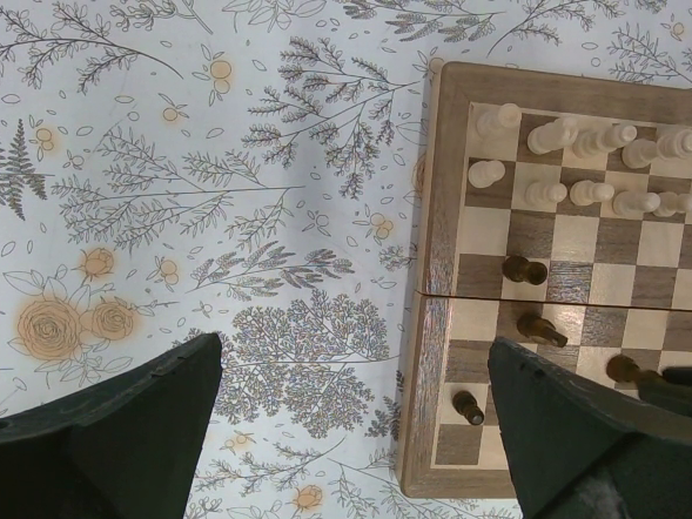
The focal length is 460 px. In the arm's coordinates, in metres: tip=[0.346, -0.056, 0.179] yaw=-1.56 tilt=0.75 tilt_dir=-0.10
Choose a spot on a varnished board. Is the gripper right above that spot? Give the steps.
Varnished board: at (650, 261)
Going straight down, the gripper lands at: (329, 285)
Error right in the picture: about 0.214 m
Error up in the picture: about 0.019 m
Picture right, in the arm's axes = (cos(yaw), sin(yaw)) = (cos(-1.56), sin(-1.56)) = (0.011, -1.000)
Picture up, in the arm's axes = (-sin(yaw), cos(yaw)) = (1.000, 0.011)
Move = error right * picture right + error up * picture up = 0.214 * (0.011, -1.000) + 0.019 * (1.000, 0.011) = (0.021, -0.214) m
Goal = tip + move = (0.346, -0.056) + (0.021, -0.214) = (0.367, -0.270) m
Length of the move = sqrt(0.021^2 + (-0.214)^2) = 0.215 m
Lined up (within 0.02 m)? 0.215 >= 0.02, so no
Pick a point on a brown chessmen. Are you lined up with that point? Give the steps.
Brown chessmen: at (464, 402)
Going straight down, the gripper lands at: (329, 285)
Error right in the picture: about 0.087 m
Error up in the picture: about -0.074 m
Picture right, in the arm's axes = (cos(yaw), sin(yaw)) = (cos(-1.56), sin(-1.56)) = (0.011, -1.000)
Picture up, in the arm's axes = (-sin(yaw), cos(yaw)) = (1.000, 0.011)
Move = error right * picture right + error up * picture up = 0.087 * (0.011, -1.000) + (-0.074) * (1.000, 0.011) = (-0.073, -0.088) m
Goal = tip + move = (0.346, -0.056) + (-0.073, -0.088) = (0.273, -0.144) m
Length of the move = sqrt((-0.073)^2 + (-0.088)^2) = 0.114 m
Lined up (within 0.02 m)? 0.114 >= 0.02, so no
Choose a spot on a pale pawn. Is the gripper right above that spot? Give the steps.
Pale pawn: at (556, 135)
Going straight down, the gripper lands at: (329, 285)
Error right in the picture: about 0.125 m
Error up in the picture: about 0.092 m
Picture right, in the arm's axes = (cos(yaw), sin(yaw)) = (cos(-1.56), sin(-1.56)) = (0.011, -1.000)
Picture up, in the arm's axes = (-sin(yaw), cos(yaw)) = (1.000, 0.011)
Move = error right * picture right + error up * picture up = 0.125 * (0.011, -1.000) + 0.092 * (1.000, 0.011) = (0.093, -0.124) m
Goal = tip + move = (0.346, -0.056) + (0.093, -0.124) = (0.439, -0.180) m
Length of the move = sqrt(0.093^2 + (-0.124)^2) = 0.155 m
Lined up (within 0.02 m)? 0.155 >= 0.02, so no
